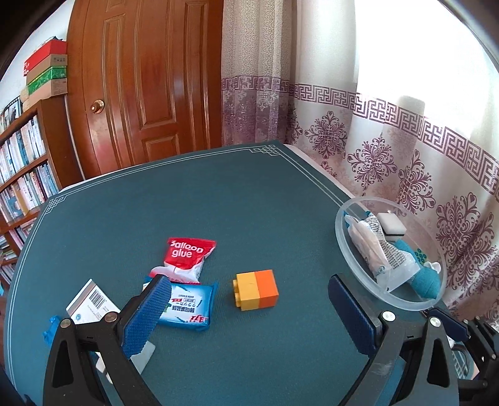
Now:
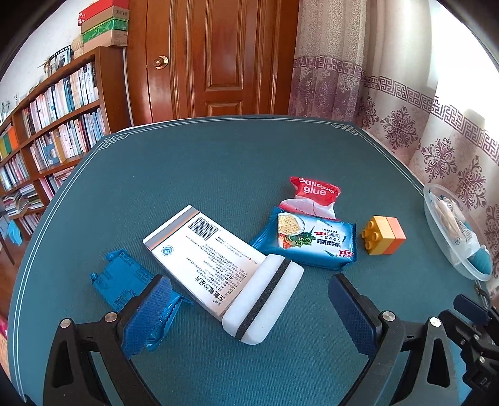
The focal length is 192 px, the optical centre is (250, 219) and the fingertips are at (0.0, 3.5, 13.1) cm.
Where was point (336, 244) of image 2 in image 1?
[190, 309]
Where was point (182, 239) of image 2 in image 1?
[86, 308]
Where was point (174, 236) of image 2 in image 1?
[81, 306]
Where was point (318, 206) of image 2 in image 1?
[179, 271]
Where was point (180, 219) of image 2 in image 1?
[84, 292]
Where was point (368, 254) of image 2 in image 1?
[240, 311]
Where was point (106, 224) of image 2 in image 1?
[49, 292]
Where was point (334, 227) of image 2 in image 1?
[191, 292]
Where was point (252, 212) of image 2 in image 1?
[141, 277]
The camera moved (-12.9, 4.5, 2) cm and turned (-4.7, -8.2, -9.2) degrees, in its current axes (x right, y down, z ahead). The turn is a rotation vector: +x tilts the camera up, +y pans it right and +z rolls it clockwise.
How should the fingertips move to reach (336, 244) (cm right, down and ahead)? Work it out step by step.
Match in image 1: (190, 309)
Lens distortion: too large to triangulate
Depth ≈ 16.8 cm
Right of the camera ≈ 8.1 cm
Down from the camera ≈ 2.3 cm
Offset = (right, down, depth) - fingertips = (8.1, 2.3, 16.8) - (0.0, 3.5, 13.1) = (8.1, -1.2, 3.7) cm
Between the fingers? no
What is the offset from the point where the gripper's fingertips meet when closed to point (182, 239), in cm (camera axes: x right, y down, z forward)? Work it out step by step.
Match in image 1: (86, 308)
Lens distortion: too large to triangulate
Depth ≈ 16.4 cm
Right of the camera ≈ -6.1 cm
Down from the camera ≈ 1.8 cm
Offset = (right, down, depth) - fingertips = (-6.1, 1.8, 16.4) - (0.0, 3.5, 13.1) = (-6.1, -1.7, 3.3) cm
Between the fingers? no
